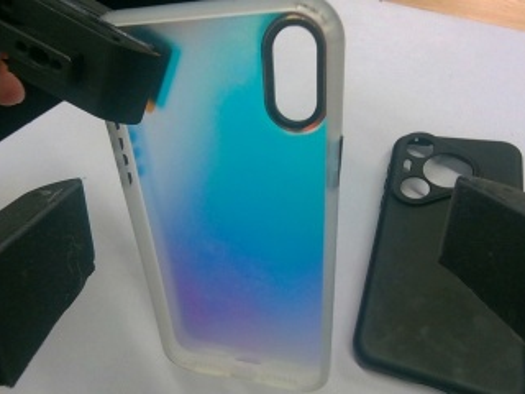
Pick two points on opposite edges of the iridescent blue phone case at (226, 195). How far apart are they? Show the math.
Actual size ≈ 7.8 cm
Opposite edges: (125, 195), (337, 195)
Apparent size = 337 - 125 = 212 px
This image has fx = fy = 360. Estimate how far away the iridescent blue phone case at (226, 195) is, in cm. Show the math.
Depth = focal length · actual size / apparent size = 360 · 7.8 / 212 = 13.2 cm
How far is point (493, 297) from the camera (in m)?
0.076
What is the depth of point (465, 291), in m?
0.187
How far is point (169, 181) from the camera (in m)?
0.129
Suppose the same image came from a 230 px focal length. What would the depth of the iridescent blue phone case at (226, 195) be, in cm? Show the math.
Depth = focal length · actual size / apparent size = 230 · 7.8 / 212 = 8.5 cm
